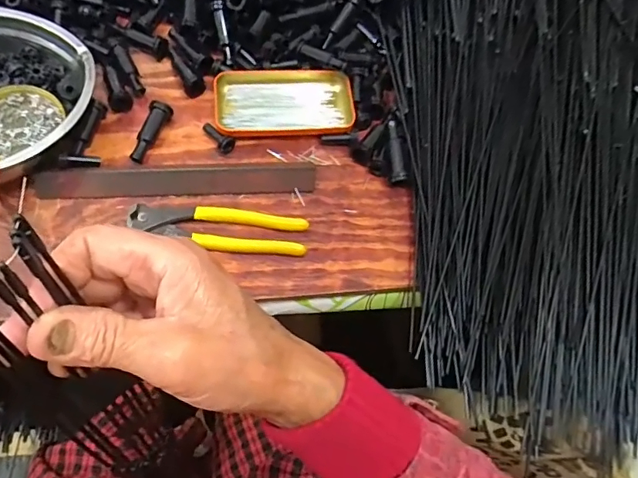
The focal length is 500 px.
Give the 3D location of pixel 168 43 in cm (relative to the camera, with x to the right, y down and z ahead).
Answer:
(-16.7, -21.7, 54.3)

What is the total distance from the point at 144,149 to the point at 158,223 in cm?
8.8

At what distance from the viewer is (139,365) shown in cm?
19.5

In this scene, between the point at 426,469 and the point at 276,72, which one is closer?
the point at 426,469

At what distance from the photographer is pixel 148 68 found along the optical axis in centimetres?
54.3

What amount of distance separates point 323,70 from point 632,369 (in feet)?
1.371

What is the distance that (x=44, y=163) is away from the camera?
1.489 ft

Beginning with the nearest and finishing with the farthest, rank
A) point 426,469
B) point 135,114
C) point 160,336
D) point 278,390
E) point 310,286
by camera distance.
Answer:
point 160,336, point 278,390, point 426,469, point 310,286, point 135,114

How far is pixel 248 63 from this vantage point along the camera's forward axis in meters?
0.560

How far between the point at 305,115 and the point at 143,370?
0.406 meters

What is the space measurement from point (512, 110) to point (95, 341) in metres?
0.461

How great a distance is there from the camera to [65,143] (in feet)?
1.529

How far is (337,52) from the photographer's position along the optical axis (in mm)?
548

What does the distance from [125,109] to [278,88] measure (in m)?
0.168

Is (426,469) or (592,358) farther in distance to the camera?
(592,358)

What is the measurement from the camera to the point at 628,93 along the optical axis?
1.745 feet

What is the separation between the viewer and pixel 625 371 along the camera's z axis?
0.471 meters

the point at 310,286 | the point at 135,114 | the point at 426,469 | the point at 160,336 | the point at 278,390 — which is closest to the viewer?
the point at 160,336

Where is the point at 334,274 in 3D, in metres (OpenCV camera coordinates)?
(0.014, 0.033, 0.474)

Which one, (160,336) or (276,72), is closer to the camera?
(160,336)

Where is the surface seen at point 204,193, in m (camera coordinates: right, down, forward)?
(-0.114, -0.045, 0.488)

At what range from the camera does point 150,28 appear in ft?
1.835

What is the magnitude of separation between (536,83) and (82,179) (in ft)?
1.509
